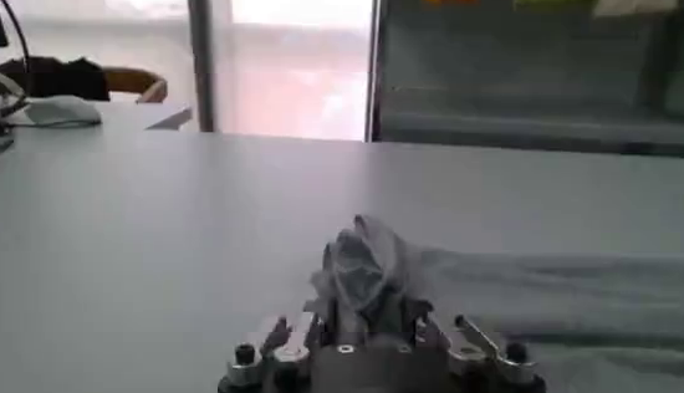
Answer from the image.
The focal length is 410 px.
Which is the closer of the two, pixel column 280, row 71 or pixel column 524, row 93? pixel column 524, row 93
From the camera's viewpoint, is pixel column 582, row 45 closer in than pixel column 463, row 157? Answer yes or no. No.
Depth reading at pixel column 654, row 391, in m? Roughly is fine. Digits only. 0.2
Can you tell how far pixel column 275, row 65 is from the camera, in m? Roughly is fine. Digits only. 1.6
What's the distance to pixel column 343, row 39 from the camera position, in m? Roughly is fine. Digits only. 1.6
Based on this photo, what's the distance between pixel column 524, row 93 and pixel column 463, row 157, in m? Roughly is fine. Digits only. 1.0
